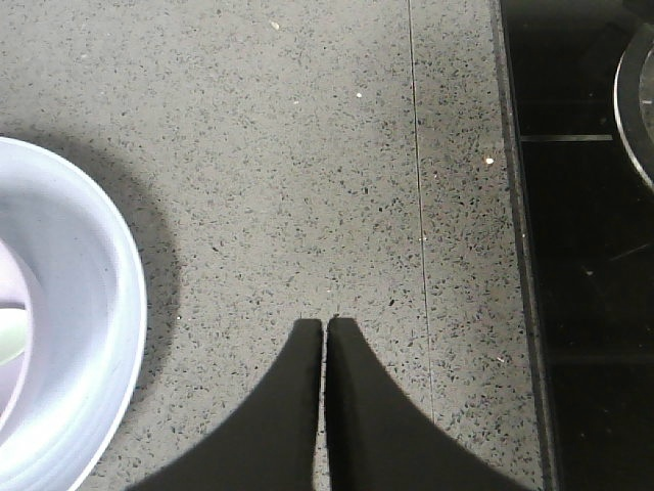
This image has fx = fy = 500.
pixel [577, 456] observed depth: 25.4 centimetres
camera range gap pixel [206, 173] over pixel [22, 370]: 8.6 centimetres
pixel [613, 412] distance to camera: 25.9 centimetres
